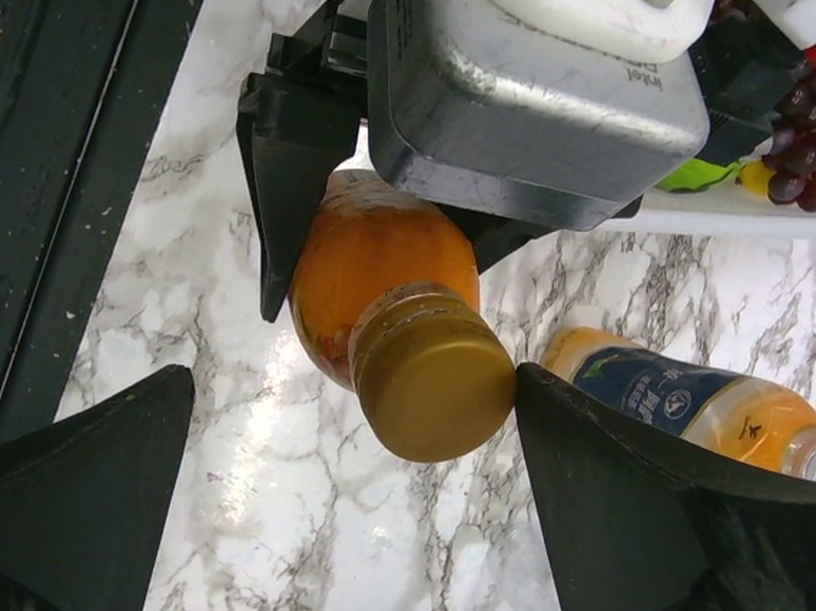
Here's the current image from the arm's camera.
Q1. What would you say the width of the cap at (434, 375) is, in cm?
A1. It measures about 3.7 cm.

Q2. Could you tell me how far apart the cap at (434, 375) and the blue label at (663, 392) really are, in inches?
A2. 9.4 in

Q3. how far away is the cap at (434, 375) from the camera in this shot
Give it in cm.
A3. The camera is 13.5 cm from the cap at (434, 375).

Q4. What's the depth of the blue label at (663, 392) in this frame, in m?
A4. I'd say 0.318 m.

